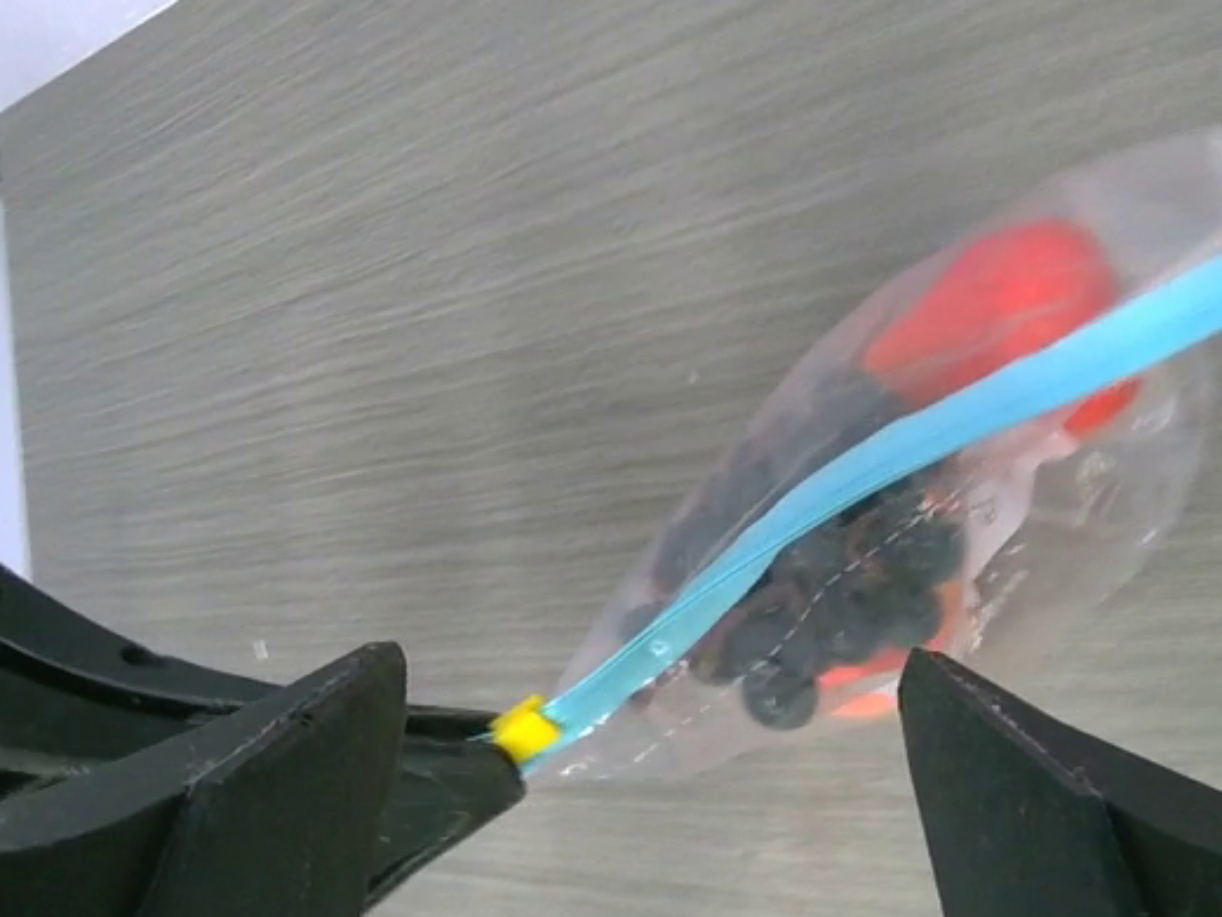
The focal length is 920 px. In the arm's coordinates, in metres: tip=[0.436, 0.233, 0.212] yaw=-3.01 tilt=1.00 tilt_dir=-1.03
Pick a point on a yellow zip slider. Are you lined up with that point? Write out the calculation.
Yellow zip slider: at (525, 734)
Spot straight below the gripper: (951, 624)
Offset right in the picture ≈ -0.045 m
Offset up in the picture ≈ -0.017 m
Picture right, in the arm's axes = (cos(yaw), sin(yaw)) = (cos(-3.01), sin(-3.01)) = (-0.991, -0.131)
Picture up, in the arm's axes = (-sin(yaw), cos(yaw)) = (0.131, -0.991)
Move = offset right * picture right + offset up * picture up = -0.045 * (-0.991, -0.131) + (-0.017) * (0.131, -0.991) = (0.042, 0.023) m
Target = tip + move = (0.436, 0.233) + (0.042, 0.023) = (0.478, 0.256) m
Length of the move = sqrt(0.042^2 + 0.023^2) = 0.048 m
Lined up (within 0.02 m)? 0.048 >= 0.02, so no
